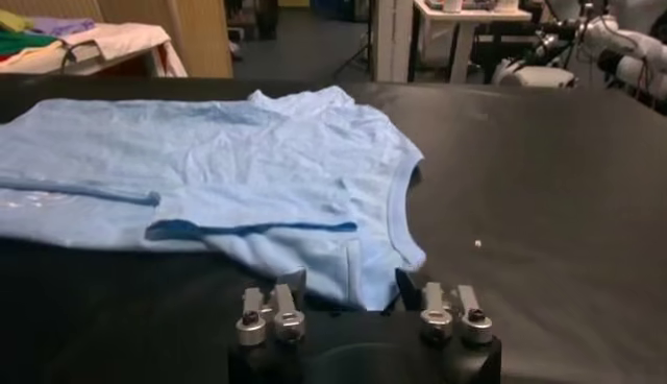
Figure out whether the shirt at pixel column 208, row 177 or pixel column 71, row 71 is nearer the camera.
shirt at pixel column 208, row 177
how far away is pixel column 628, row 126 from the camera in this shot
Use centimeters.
45.8
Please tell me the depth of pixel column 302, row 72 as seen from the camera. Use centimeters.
343.7
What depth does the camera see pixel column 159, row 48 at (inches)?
47.9
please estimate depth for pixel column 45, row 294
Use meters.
0.247
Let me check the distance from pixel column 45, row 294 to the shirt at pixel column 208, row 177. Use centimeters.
16.6
